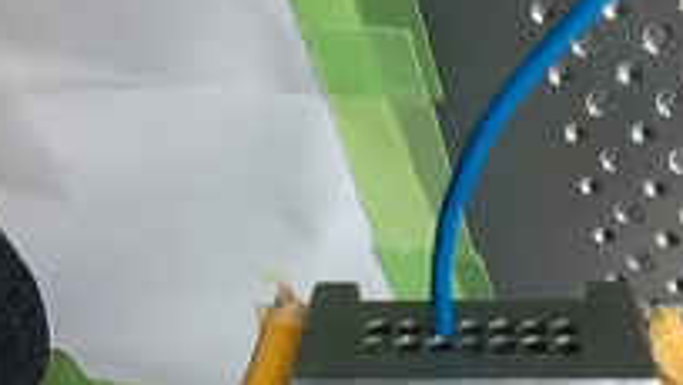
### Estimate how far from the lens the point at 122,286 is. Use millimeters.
Roughly 492 mm

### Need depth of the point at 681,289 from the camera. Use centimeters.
Roughly 30.8 cm

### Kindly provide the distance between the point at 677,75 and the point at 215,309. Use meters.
Roughly 0.259 m

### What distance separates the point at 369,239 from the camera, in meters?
Roughly 0.362 m

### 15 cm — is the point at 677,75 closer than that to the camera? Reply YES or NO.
NO

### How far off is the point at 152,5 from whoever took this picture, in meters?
Roughly 0.343 m

